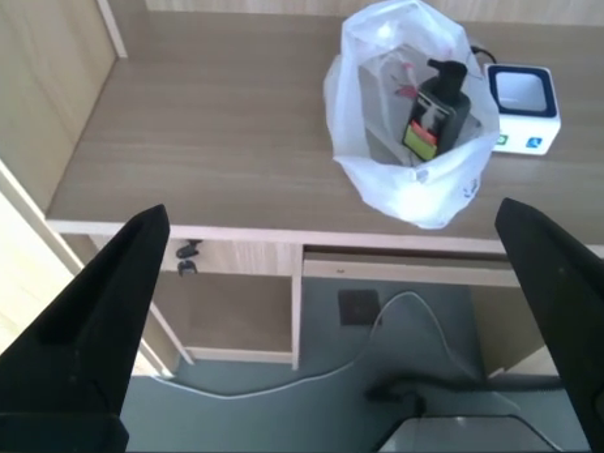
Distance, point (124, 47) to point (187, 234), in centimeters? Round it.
~36 centimeters.
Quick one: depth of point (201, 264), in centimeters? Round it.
~61 centimeters.
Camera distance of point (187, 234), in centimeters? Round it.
~53 centimeters.
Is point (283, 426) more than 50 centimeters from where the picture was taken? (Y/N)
Y.
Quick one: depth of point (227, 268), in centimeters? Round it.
~63 centimeters.
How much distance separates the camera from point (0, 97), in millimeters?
~434 millimeters.
